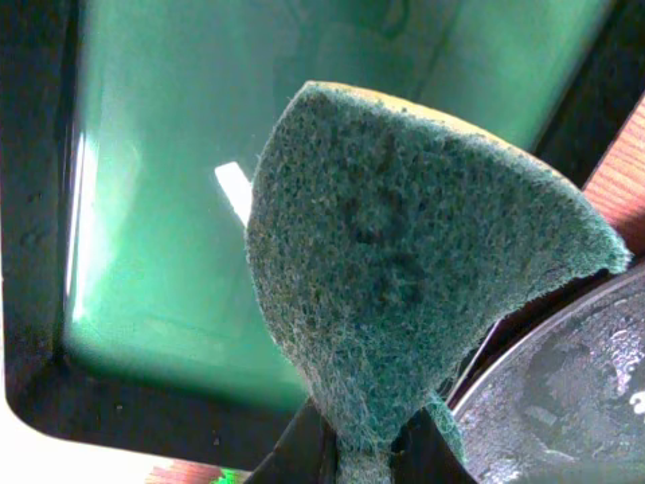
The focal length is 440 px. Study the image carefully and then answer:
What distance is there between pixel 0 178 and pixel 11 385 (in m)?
0.10

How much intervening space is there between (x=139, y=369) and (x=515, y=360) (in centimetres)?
20.2

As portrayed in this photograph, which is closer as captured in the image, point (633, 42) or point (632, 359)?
point (633, 42)

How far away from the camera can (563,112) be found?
0.533ft

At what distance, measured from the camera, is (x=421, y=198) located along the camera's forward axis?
2.81 inches

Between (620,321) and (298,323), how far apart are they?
0.22 meters

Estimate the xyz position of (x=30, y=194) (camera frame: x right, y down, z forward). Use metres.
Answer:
(-0.107, -0.018, 0.169)

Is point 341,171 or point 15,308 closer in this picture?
point 341,171

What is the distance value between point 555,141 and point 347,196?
12.9cm

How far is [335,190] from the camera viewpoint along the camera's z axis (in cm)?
7.5

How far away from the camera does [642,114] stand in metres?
0.17

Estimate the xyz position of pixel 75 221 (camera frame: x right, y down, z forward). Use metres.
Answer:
(-0.106, -0.009, 0.198)

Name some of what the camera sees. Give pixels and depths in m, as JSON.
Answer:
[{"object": "sponge", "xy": [399, 256], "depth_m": 0.073}]

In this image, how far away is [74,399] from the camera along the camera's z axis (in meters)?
0.23

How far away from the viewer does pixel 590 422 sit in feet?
0.84

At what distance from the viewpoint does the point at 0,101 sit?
0.469 feet

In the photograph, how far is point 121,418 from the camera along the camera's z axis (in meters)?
0.23

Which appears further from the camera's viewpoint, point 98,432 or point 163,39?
point 98,432
